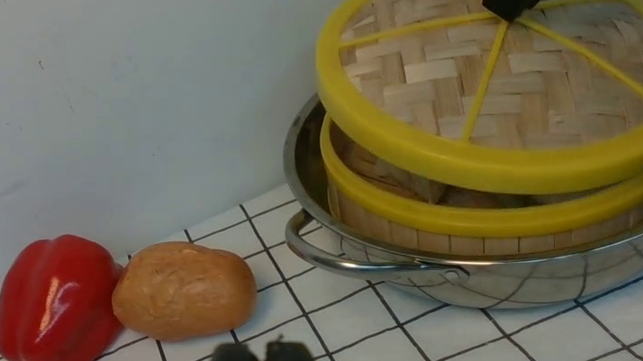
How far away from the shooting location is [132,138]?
0.579m

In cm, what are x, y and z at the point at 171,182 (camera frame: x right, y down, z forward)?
(-11.4, 0.1, 61.1)

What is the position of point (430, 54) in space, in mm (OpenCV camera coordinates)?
(65, -75, 497)

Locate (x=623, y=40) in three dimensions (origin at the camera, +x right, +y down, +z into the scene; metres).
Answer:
(0.177, -0.083, 0.504)

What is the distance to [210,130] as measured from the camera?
23.81 inches

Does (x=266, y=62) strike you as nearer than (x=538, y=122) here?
No

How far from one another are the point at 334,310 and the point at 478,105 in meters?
0.159

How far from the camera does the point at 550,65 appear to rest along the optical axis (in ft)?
1.590

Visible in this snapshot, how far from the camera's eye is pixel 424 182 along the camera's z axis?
0.464 meters

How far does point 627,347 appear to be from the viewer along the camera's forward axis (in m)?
0.457

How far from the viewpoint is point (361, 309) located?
51.7cm

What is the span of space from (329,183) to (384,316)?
0.300 feet

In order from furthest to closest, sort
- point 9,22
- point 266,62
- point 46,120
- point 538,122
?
1. point 266,62
2. point 46,120
3. point 9,22
4. point 538,122

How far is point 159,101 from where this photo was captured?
1.887ft

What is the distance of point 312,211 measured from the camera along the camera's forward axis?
0.489 metres

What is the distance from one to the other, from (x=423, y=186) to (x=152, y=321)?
189 mm

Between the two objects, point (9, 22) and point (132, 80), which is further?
point (132, 80)

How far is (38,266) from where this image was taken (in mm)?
510

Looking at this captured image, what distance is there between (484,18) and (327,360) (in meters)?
0.230

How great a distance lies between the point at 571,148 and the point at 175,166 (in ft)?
0.958

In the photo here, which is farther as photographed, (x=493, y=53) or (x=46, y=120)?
(x=46, y=120)

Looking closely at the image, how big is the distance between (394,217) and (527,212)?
0.072m

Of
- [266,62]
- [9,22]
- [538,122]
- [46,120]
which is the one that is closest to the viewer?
[538,122]
